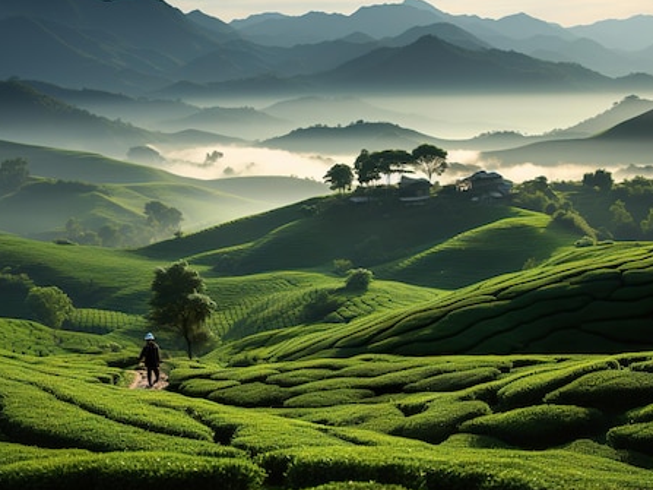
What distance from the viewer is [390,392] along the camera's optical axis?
49683 millimetres

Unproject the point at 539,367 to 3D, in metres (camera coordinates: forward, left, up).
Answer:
(47.64, -15.53, -8.95)

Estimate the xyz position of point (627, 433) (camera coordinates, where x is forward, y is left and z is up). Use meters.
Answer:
(32.02, -14.65, -9.19)

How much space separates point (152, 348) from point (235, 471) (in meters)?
28.9

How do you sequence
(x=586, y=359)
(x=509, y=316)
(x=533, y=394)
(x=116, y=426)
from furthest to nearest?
(x=509, y=316) > (x=586, y=359) > (x=533, y=394) > (x=116, y=426)

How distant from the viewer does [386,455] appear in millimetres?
27432

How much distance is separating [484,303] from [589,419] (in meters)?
35.6

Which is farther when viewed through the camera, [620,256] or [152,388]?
[620,256]

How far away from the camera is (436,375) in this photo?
5057 centimetres

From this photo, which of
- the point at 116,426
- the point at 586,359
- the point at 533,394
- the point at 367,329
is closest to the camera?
the point at 116,426

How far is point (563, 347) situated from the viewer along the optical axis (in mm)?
56803

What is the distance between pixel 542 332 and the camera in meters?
59.9

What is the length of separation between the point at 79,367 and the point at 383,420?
36.8 m

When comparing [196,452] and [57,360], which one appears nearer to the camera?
[196,452]

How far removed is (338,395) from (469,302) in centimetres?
2853

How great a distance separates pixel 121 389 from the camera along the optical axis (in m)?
48.8

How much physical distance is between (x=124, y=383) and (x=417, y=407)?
29453 mm

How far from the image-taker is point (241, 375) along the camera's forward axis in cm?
6127

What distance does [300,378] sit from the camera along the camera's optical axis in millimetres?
56604

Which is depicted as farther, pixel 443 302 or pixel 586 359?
pixel 443 302

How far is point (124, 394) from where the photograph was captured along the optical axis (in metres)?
45.6

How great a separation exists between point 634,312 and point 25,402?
49.1 meters

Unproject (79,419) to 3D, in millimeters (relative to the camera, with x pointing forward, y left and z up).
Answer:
(34139, 13254, -9333)
